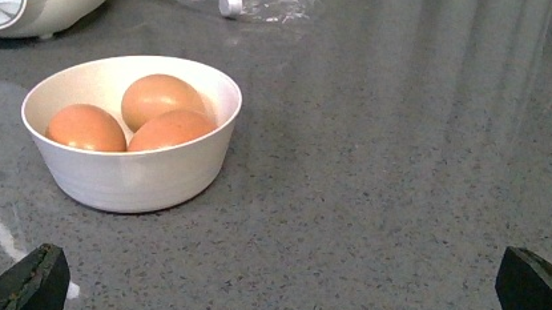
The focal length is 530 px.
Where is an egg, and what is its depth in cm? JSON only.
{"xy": [88, 128], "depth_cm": 27.7}
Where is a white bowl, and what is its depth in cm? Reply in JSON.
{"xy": [144, 181], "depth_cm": 25.8}
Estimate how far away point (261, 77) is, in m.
0.436
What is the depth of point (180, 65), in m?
0.338
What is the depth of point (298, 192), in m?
0.301
